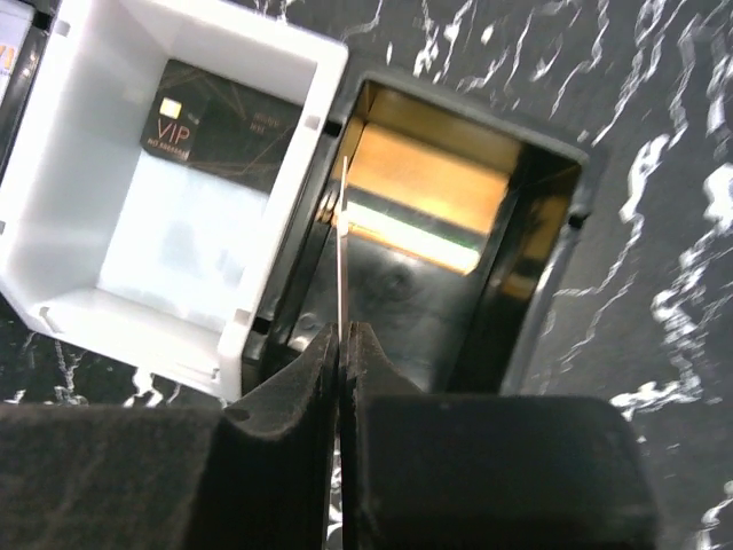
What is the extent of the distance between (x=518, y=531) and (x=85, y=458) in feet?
0.096

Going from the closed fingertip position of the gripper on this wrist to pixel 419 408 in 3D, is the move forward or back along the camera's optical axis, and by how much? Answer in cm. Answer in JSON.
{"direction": "back", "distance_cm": 11.6}

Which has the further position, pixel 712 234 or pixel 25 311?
pixel 712 234

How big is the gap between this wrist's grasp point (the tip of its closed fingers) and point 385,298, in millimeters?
123

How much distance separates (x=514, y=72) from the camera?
0.873ft

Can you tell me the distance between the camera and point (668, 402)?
0.276 metres

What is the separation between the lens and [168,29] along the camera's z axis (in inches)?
8.41

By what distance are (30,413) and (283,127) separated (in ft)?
0.823

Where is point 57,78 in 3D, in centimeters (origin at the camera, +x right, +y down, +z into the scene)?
(-13.3, -8.6, 19.1)

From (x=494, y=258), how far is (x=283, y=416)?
22.0 cm

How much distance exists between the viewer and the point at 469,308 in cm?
27.1

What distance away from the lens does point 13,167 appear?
19.1 centimetres

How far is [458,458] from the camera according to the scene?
3.1cm

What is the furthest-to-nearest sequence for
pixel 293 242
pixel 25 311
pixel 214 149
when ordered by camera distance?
pixel 214 149 > pixel 25 311 > pixel 293 242

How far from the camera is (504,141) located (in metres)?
0.203

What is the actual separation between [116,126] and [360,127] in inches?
5.15

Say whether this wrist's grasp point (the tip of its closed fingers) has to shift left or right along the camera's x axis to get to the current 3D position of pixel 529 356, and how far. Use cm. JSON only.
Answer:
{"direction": "right", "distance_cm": 8.1}

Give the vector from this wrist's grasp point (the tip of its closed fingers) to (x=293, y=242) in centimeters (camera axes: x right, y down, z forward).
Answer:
(-2.3, -3.2, 4.1)

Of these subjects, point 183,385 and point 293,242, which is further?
point 183,385

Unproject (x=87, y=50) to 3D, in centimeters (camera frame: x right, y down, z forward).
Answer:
(-12.5, -10.2, 19.8)

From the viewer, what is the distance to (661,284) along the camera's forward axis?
0.895 ft

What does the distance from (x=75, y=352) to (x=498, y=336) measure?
0.819 ft

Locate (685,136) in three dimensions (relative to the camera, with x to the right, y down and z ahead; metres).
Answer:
(0.192, -0.086, 0.268)

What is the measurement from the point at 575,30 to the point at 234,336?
26.0 centimetres

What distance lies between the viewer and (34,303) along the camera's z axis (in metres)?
0.222

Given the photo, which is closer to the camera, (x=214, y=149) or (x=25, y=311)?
(x=25, y=311)

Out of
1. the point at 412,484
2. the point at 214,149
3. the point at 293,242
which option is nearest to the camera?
the point at 412,484
